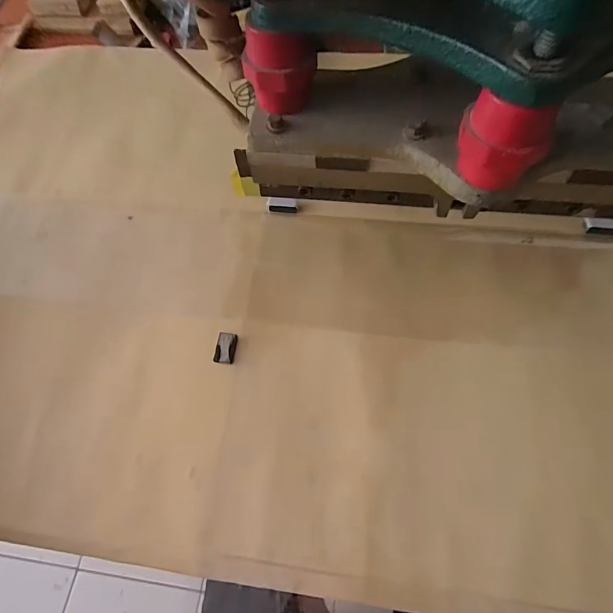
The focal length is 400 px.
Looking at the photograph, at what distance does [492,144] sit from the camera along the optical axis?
6.91 inches

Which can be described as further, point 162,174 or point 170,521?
point 162,174

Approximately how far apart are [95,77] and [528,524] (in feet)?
1.876

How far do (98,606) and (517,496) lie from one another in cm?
114.8

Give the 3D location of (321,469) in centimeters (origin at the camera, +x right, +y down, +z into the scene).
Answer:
(1.0, 10.5, 25.5)

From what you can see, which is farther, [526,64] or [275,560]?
[275,560]

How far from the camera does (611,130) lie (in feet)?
0.703

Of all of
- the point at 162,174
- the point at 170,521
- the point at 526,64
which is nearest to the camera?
the point at 526,64

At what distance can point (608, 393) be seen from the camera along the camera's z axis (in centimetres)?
26.4

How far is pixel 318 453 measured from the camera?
0.259m

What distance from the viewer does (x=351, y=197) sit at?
274 millimetres

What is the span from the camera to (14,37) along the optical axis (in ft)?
1.575

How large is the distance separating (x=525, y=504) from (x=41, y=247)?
0.411m

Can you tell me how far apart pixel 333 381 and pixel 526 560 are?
5.89 inches

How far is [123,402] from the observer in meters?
0.280

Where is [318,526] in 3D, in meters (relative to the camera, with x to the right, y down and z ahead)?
(0.007, 0.134, 0.242)

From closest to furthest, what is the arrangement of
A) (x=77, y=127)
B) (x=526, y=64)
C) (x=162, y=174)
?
1. (x=526, y=64)
2. (x=162, y=174)
3. (x=77, y=127)

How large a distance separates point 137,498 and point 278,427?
9.8cm

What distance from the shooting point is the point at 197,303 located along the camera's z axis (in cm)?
31.4

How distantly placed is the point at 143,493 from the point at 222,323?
12.3 centimetres

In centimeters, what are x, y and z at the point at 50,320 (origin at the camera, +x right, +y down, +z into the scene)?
(-19.9, 1.1, 31.1)

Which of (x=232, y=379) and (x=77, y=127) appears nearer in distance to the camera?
(x=232, y=379)

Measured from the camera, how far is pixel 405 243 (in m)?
0.322
